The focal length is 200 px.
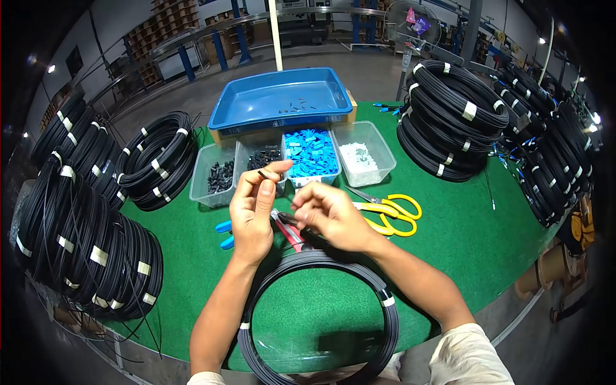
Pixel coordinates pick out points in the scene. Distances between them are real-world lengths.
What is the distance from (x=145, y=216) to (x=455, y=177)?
0.917 meters

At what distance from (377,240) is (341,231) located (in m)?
0.052

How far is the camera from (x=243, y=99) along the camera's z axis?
0.553 metres

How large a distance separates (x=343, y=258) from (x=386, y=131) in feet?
1.402

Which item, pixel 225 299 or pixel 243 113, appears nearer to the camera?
pixel 225 299

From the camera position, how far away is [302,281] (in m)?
0.348

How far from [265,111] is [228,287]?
0.434 m

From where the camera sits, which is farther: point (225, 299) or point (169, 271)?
point (169, 271)

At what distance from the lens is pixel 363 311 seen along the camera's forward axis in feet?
1.001

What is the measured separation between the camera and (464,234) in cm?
35.5

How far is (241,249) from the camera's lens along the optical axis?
236 millimetres

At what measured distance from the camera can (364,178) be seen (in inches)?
17.72

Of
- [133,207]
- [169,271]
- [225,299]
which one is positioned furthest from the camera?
[133,207]

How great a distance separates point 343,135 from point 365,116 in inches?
5.23

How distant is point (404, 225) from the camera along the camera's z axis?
15.45 inches

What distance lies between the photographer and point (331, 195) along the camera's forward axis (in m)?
0.258

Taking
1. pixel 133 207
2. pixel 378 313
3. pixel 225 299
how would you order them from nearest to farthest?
pixel 225 299, pixel 378 313, pixel 133 207

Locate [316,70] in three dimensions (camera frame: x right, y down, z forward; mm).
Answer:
(33, -401, 547)

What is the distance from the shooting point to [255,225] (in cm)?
23.0

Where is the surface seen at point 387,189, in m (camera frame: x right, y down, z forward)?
(0.197, -0.012, 0.450)

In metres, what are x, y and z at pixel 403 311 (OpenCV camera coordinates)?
(0.184, 0.222, 0.294)

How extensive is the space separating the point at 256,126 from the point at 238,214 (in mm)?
317

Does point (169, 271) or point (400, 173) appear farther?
point (400, 173)
